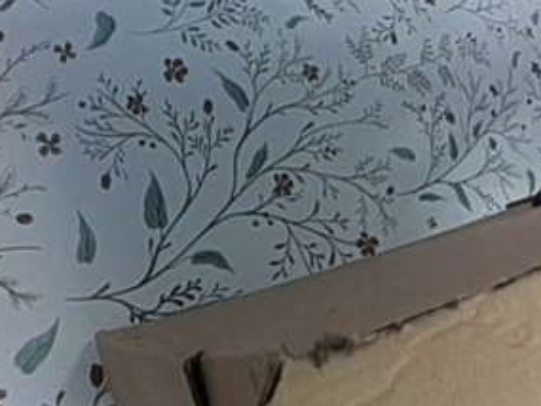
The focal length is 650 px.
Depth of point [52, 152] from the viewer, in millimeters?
Point [52, 152] sits about 322 millimeters away.
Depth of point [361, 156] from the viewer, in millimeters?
Point [361, 156] sits about 445 millimeters away.
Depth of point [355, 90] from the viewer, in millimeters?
Point [355, 90] sits about 458 millimeters away.
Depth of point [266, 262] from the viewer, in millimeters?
Point [266, 262] sits about 380 millimeters away.
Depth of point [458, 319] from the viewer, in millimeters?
Point [458, 319] sits about 143 millimeters away.
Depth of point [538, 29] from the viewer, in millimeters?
Point [538, 29] sits about 650 millimeters away.
